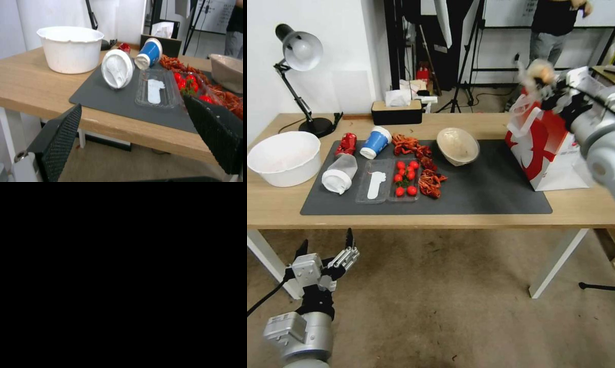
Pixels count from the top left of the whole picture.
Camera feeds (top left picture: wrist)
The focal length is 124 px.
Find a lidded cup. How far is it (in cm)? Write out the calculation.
Position in the image: (116, 68)
Edge pixels: (101, 65), (132, 73)
Size in pixels = sqrt((132 - 101)^2 + (73 - 65)^2) = 32 px
Actual size: about 9.1 cm
Distance from the camera = focal length * actual size / size in pixels = 124 * 9.1 / 32 = 35.3 cm
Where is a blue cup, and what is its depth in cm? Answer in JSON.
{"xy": [149, 52], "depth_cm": 49.9}
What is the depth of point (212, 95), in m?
0.330
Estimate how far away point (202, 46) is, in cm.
255.0
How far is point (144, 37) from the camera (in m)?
0.705
